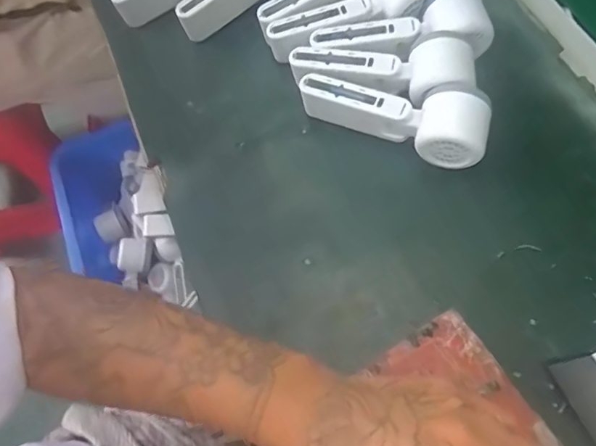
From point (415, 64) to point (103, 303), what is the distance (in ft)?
1.026

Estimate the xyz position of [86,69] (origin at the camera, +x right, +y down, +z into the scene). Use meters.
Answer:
(-0.375, -0.273, 0.872)

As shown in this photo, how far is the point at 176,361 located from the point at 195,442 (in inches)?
9.91

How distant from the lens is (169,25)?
52.2 centimetres

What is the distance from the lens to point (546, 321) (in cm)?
37.1

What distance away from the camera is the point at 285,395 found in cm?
28.8

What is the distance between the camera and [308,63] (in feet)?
1.414

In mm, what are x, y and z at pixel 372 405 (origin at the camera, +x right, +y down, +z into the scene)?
(42, 101, 275)

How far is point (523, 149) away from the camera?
0.422m

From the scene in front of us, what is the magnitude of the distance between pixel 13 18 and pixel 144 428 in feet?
2.154

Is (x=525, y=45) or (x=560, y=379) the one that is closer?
(x=560, y=379)

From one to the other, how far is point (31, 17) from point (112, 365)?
712 mm

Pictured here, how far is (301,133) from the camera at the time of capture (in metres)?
0.449

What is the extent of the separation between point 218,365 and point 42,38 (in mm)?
753

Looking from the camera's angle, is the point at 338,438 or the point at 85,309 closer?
the point at 338,438

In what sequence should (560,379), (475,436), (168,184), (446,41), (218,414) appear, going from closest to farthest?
(475,436)
(218,414)
(560,379)
(446,41)
(168,184)

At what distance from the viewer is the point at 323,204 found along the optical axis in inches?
16.52

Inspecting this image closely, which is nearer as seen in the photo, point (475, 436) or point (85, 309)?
point (475, 436)

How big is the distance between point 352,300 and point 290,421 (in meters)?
0.123

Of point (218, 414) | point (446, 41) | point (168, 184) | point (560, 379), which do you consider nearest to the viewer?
point (218, 414)

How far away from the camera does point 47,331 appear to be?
0.317 metres

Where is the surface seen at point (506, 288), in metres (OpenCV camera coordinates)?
(0.169, 0.053, 0.385)

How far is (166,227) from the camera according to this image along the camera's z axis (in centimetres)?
87.2
